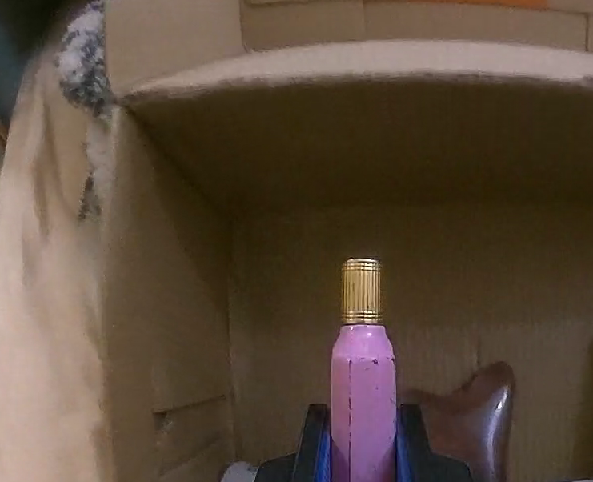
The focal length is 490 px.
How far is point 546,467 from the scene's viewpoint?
17.8 centimetres

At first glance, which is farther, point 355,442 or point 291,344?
point 291,344

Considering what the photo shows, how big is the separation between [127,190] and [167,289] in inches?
1.45

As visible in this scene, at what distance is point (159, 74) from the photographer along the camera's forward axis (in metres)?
0.15

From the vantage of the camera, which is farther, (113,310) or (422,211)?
(422,211)

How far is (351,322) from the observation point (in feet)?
0.38

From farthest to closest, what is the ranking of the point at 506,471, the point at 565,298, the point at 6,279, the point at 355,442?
1. the point at 6,279
2. the point at 565,298
3. the point at 506,471
4. the point at 355,442

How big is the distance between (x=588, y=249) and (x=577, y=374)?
58 millimetres

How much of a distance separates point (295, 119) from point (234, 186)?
58 mm

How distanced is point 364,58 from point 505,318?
13.2 cm

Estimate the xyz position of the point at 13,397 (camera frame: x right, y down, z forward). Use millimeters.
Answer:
(-170, 86, 246)

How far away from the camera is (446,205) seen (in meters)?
0.21

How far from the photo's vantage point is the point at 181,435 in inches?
5.71

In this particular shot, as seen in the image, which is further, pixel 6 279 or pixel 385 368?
pixel 6 279

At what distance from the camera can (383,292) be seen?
0.21m

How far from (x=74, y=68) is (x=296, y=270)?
165mm

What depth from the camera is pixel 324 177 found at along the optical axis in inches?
7.16

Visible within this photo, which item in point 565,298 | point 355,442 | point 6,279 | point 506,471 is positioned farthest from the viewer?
point 6,279

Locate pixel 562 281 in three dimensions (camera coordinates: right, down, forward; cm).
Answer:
(11.8, 1.6, 19.7)

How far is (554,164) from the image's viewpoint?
16.2 cm

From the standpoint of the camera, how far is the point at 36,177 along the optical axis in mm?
329

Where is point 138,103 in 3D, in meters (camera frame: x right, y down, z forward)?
(-0.042, -0.036, 0.123)

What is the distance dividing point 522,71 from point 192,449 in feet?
0.50
